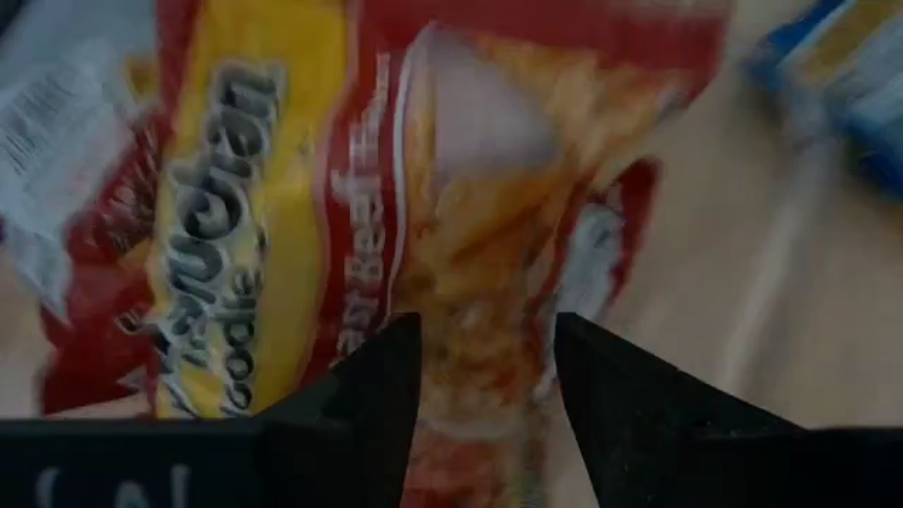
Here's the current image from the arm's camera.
Input: Tell me the horizontal and vertical moves to align the end effector with the red-trimmed packet seen at (402, 129).
(a) left 0.020 m; down 0.049 m (b) left 0.020 m; up 0.049 m (c) right 0.020 m; up 0.049 m (d) right 0.020 m; down 0.049 m
Output: b
Input: Checking: how far is the red-trimmed packet seen at (402, 129) from my camera right now?
(a) 0.056 m (b) 0.089 m
Output: b
